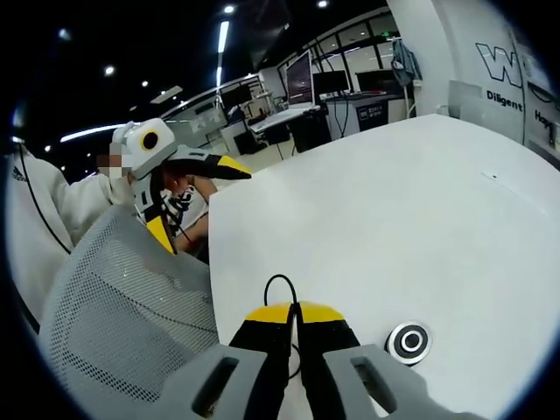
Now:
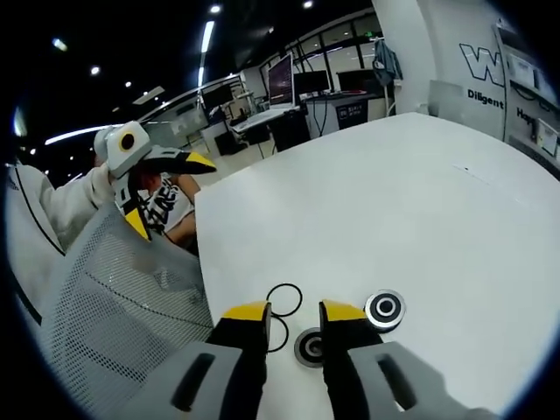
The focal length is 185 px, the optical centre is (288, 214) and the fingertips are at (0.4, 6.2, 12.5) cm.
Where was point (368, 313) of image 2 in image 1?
[391, 347]
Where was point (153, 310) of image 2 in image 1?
[162, 315]
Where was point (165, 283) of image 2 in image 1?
[179, 284]
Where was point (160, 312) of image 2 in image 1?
[169, 318]
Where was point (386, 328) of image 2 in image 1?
[408, 364]
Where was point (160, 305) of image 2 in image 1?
[170, 310]
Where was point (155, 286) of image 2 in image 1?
[166, 288]
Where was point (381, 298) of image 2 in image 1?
[408, 331]
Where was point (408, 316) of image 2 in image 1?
[433, 351]
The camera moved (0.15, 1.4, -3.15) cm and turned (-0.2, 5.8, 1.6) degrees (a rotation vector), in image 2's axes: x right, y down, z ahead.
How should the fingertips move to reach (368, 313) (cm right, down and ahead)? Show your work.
In image 1: (391, 347)
Lens distortion: too large to triangulate
Estimated depth ≈ 14.6 cm
Right of the camera ≈ 7.6 cm
Down from the camera ≈ 9.4 cm
Offset = (right, down, depth) − fingertips = (7.6, 9.4, 14.6) − (0.4, 6.2, 12.5) = (7.2, 3.2, 2.1) cm
If I closed now, would that point be between the fingertips? no
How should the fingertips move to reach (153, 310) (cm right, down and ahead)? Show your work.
In image 1: (162, 315)
Lens distortion: too large to triangulate
Estimated depth ≈ 15.6 cm
Right of the camera ≈ -16.2 cm
Down from the camera ≈ 11.5 cm
Offset = (right, down, depth) − fingertips = (-16.2, 11.5, 15.6) − (0.4, 6.2, 12.5) = (-16.6, 5.3, 3.1) cm
If I closed now, would that point be between the fingertips? no
